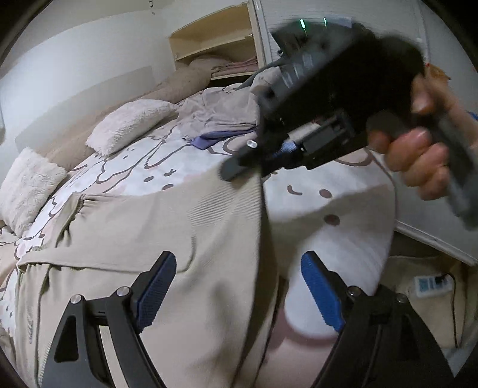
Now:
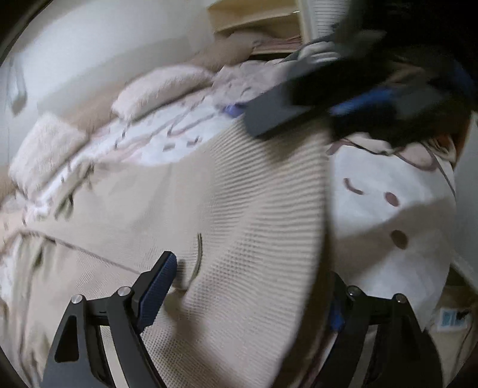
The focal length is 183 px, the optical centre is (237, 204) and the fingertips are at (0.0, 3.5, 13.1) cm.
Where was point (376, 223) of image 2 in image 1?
[312, 212]
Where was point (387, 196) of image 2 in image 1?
[321, 192]
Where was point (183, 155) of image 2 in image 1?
[164, 184]
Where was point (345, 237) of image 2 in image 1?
[288, 224]
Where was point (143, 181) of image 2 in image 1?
[134, 208]
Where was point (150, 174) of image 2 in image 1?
[140, 202]
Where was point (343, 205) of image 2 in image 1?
[286, 204]
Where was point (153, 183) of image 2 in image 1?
[143, 209]
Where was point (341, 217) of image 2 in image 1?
[285, 212]
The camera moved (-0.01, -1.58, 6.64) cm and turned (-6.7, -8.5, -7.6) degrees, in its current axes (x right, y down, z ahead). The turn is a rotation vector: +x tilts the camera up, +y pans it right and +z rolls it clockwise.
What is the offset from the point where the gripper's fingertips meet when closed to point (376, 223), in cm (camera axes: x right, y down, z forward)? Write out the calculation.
Same point in image 1: (312, 212)
Lens distortion: too large to triangulate
Depth by eye ≈ 11.9 cm
Right of the camera ≈ 11.5 cm
Down from the camera ≈ 1.6 cm
From the fingertips = (right, down, depth) − fingertips = (11.5, 1.6, 11.9) − (0.0, 3.5, 13.1) = (11.5, -1.9, -1.2) cm
Would the fingertips close on that exact spot? no
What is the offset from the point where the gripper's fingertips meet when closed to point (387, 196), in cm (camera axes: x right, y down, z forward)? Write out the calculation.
Same point in image 1: (321, 192)
Lens distortion: too large to triangulate
Depth by eye ≈ 13.2 cm
Right of the camera ≈ 14.4 cm
Down from the camera ≈ -0.8 cm
From the fingertips = (right, down, depth) − fingertips = (14.4, -0.8, 13.2) − (0.0, 3.5, 13.1) = (14.4, -4.3, 0.1) cm
Would the fingertips close on that exact spot? no
